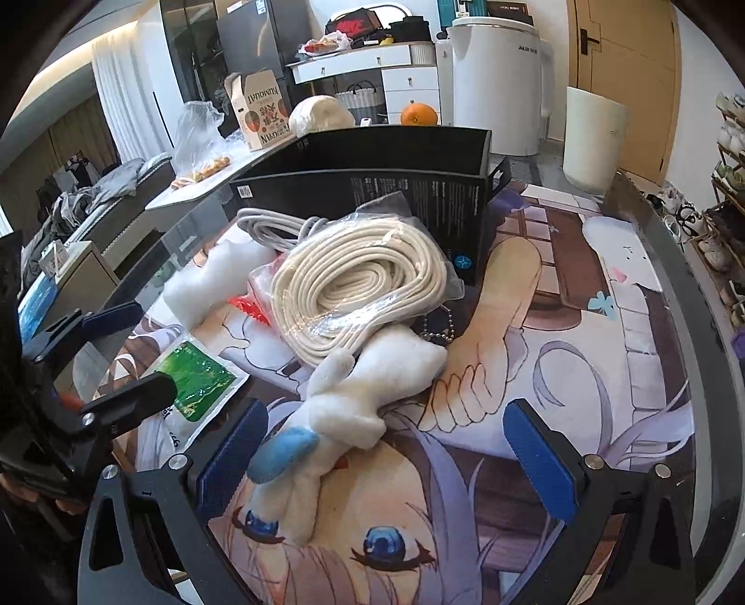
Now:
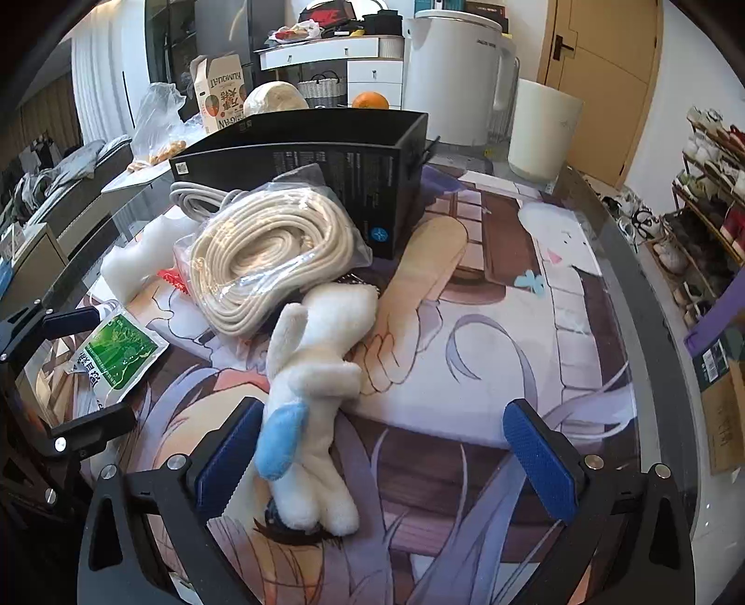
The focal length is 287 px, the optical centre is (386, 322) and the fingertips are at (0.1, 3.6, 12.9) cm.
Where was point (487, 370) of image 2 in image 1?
[569, 396]
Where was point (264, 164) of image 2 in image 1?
[337, 189]
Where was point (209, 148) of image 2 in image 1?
[273, 171]
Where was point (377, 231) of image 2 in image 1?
[461, 259]
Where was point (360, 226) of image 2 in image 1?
[447, 256]
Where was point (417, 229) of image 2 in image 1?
[493, 252]
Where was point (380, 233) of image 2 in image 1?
[464, 261]
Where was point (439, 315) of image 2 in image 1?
[524, 343]
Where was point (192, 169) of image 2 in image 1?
[256, 193]
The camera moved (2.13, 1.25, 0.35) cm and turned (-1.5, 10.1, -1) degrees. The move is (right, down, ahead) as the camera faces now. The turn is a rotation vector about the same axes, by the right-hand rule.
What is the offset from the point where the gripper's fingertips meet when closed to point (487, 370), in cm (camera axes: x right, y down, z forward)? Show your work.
In image 1: (569, 396)
Lens distortion: too large to triangulate
Estimated depth ≈ 13.5 cm
Right of the camera ≈ 5.0 cm
Down from the camera ≈ 2.4 cm
From the fingertips = (right, down, depth) - fingertips = (5.0, 2.4, 13.5) - (0.1, 3.6, 12.9) = (4.9, -1.2, 0.6) cm
Between the fingers? maybe
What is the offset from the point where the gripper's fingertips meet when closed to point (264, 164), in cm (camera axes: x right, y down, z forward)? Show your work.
In image 1: (337, 189)
Lens distortion: too large to triangulate
Estimated depth ≈ 14.1 cm
Right of the camera ≈ -7.3 cm
Down from the camera ≈ -9.5 cm
From the fingertips = (right, down, depth) - fingertips = (-7.3, -9.5, 14.1) - (0.1, 3.6, 12.9) = (-7.4, -13.1, 1.2) cm
Between the fingers? no
